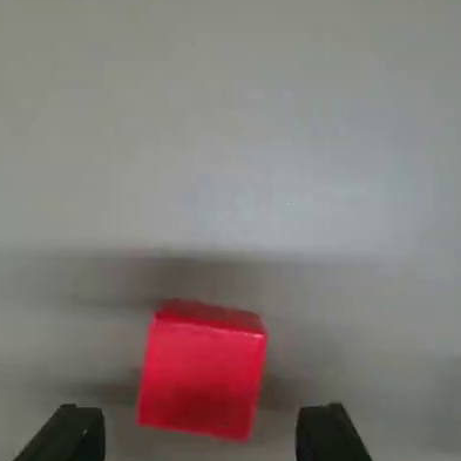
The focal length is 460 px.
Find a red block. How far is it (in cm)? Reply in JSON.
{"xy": [207, 348], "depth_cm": 18.9}
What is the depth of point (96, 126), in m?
0.226
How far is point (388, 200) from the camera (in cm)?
23.1
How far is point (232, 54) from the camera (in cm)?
22.5
